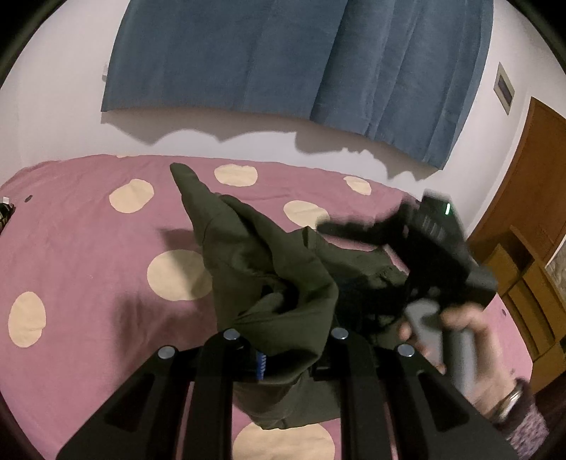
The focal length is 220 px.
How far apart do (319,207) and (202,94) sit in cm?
45.6

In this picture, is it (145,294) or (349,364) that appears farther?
(145,294)

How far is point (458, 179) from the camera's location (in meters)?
1.10

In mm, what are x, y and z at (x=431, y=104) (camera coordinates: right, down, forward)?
(611, -557, 614)

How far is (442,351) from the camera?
0.398 feet

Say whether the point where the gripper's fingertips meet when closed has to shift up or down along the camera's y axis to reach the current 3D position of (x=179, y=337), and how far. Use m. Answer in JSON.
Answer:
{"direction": "down", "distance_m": 0.082}

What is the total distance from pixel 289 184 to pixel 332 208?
0.12 meters

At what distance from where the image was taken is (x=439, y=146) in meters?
0.78

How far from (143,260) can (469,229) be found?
2445 mm

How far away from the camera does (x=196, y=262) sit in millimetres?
311

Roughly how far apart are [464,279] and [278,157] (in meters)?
0.77

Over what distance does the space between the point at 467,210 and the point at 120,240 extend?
86.98 inches

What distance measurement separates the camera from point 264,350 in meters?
0.08

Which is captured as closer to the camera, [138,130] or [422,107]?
[138,130]

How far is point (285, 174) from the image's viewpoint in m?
0.57

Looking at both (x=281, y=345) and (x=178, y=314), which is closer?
(x=281, y=345)

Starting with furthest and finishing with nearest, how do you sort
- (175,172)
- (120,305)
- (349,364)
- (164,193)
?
(164,193) → (120,305) → (175,172) → (349,364)

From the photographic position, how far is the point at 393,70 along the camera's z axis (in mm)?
536

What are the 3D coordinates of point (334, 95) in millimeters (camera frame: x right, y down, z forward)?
(159, -453, 566)

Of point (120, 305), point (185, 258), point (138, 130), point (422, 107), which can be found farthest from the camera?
point (422, 107)

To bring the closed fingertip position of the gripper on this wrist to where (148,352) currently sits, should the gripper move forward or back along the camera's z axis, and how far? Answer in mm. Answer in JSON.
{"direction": "forward", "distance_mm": 59}

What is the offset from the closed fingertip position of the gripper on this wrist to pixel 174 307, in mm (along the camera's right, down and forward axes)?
(-142, 53, 115)

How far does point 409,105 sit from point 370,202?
48.7 cm

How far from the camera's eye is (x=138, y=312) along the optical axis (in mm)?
222

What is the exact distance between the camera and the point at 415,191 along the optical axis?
108.2cm

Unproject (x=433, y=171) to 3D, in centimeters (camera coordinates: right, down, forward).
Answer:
(87.0, -39.5, 100.9)

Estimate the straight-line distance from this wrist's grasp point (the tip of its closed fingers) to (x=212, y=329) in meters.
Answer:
0.16
